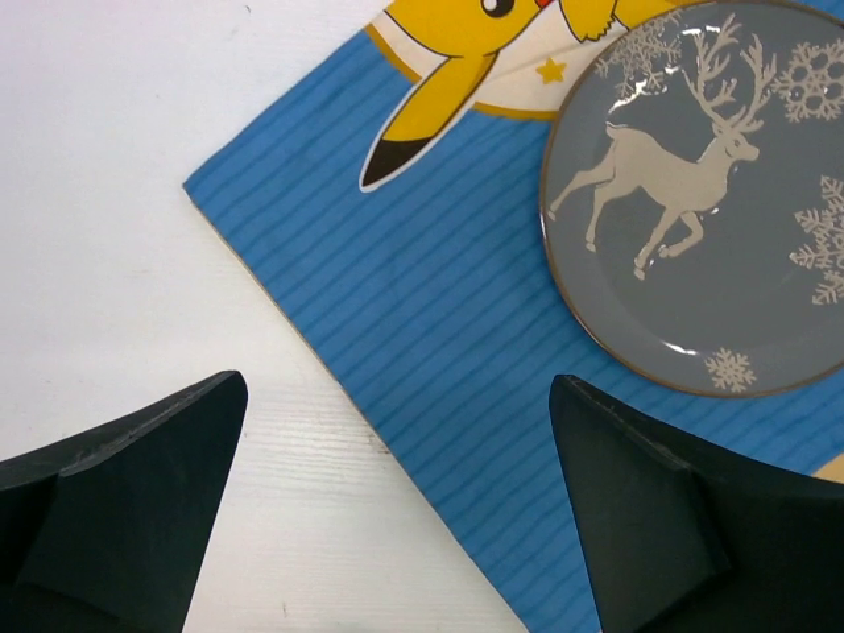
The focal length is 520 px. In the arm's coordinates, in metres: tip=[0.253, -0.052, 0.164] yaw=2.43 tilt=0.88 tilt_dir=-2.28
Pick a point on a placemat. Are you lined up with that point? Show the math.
Placemat: at (437, 356)
Going straight down, the gripper lands at: (407, 353)
Error right in the picture ≈ 0.018 m
Error up in the picture ≈ -0.002 m
Picture right, in the arm's axes = (cos(yaw), sin(yaw)) = (cos(2.43), sin(2.43)) = (-0.757, 0.653)
Picture up, in the arm's axes = (-sin(yaw), cos(yaw)) = (-0.653, -0.757)
Move = error right * picture right + error up * picture up = 0.018 * (-0.757, 0.653) + (-0.002) * (-0.653, -0.757) = (-0.012, 0.013) m
Goal = tip + move = (0.253, -0.052) + (-0.012, 0.013) = (0.241, -0.039) m
Length of the move = sqrt((-0.012)^2 + 0.013^2) = 0.018 m
Lined up (within 0.02 m)? 0.018 < 0.02, so yes
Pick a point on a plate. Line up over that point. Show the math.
Plate: at (712, 198)
Going straight down, the gripper lands at: (407, 353)
Error right in the picture ≈ 0.170 m
Error up in the picture ≈ 0.087 m
Picture right, in the arm's axes = (cos(yaw), sin(yaw)) = (cos(2.43), sin(2.43)) = (-0.757, 0.653)
Picture up, in the arm's axes = (-sin(yaw), cos(yaw)) = (-0.653, -0.757)
Move = error right * picture right + error up * picture up = 0.170 * (-0.757, 0.653) + 0.087 * (-0.653, -0.757) = (-0.186, 0.045) m
Goal = tip + move = (0.253, -0.052) + (-0.186, 0.045) = (0.067, -0.007) m
Length of the move = sqrt((-0.186)^2 + 0.045^2) = 0.191 m
Lined up already (within 0.02 m)? 0.191 >= 0.02, so no
